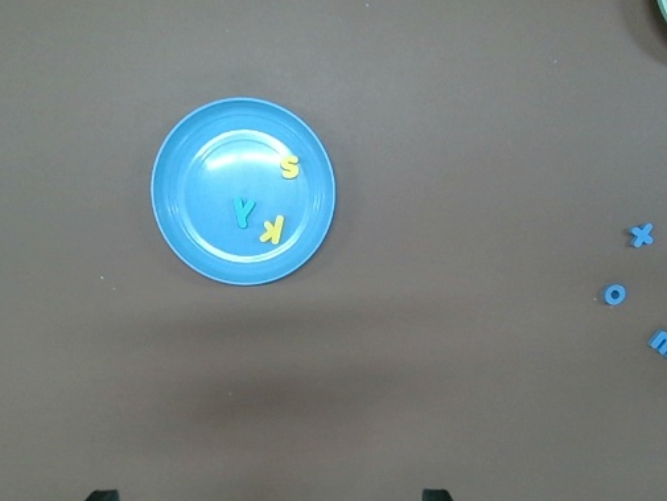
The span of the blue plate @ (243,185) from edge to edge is 7.8 inches.
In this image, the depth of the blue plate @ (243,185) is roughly 22.3 inches.
